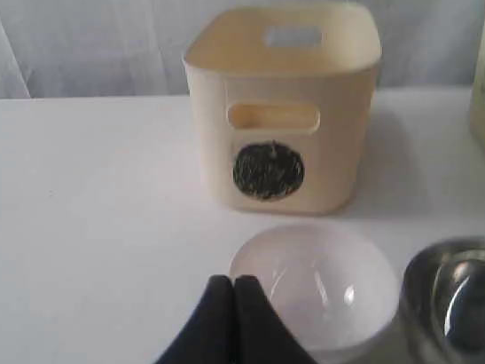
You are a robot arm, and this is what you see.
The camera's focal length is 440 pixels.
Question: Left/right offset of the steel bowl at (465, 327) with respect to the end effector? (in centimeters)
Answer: right 14.0cm

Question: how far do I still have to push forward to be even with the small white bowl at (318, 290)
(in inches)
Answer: 7.7in

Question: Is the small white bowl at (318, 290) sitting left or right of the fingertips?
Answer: right

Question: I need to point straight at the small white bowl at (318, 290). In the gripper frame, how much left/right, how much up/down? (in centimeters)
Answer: right 7.1cm, down 12.4cm

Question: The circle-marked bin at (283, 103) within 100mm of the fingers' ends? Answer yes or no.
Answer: no

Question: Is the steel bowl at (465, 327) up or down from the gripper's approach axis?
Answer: down

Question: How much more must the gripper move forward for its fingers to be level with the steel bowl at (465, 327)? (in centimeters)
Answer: 11.7cm

